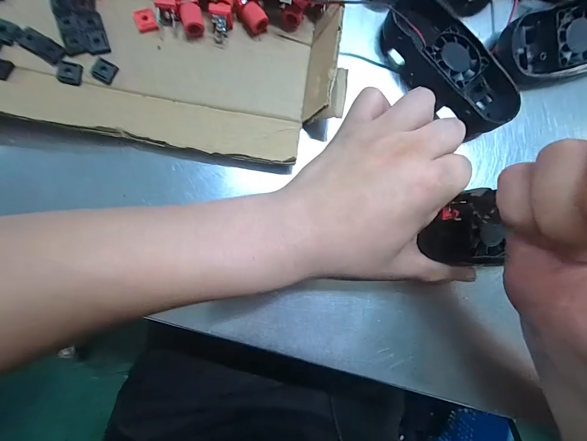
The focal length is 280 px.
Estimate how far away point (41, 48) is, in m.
0.182
